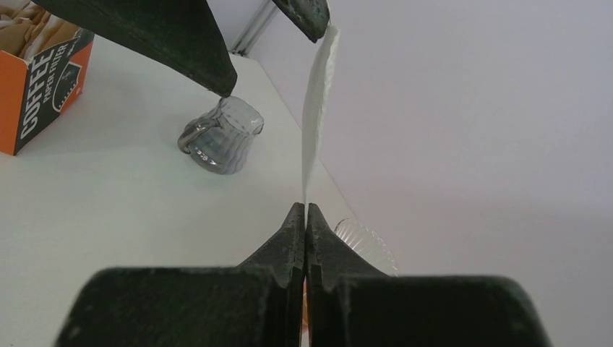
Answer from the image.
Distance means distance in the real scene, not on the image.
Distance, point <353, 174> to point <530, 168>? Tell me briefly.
Somewhere around 33.0cm.
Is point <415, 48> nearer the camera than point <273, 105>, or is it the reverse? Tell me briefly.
Point <415, 48>, by the look of it.
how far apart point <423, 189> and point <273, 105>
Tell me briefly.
Looks like 39.2cm.
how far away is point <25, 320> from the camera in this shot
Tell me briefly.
That's 25.7cm.
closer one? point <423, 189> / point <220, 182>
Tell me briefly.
Point <220, 182>, I think.
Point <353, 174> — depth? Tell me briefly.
Somewhere near 70.6cm.
